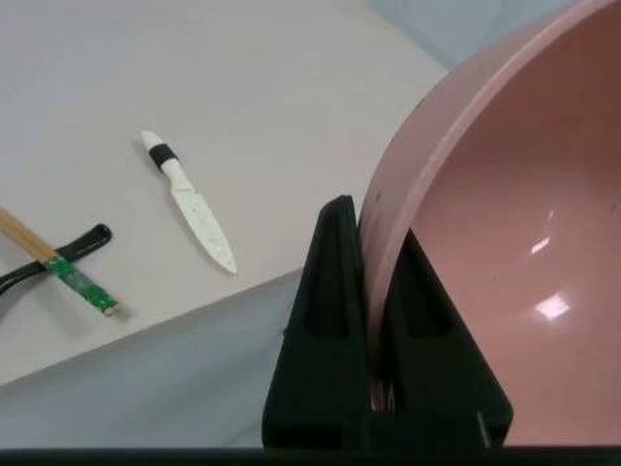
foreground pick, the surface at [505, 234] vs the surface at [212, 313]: surface at [505, 234]
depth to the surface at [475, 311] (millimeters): 160
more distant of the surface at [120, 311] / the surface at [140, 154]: surface at [140, 154]
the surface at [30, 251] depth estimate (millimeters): 358
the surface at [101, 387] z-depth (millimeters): 392
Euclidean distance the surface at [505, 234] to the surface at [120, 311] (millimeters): 311
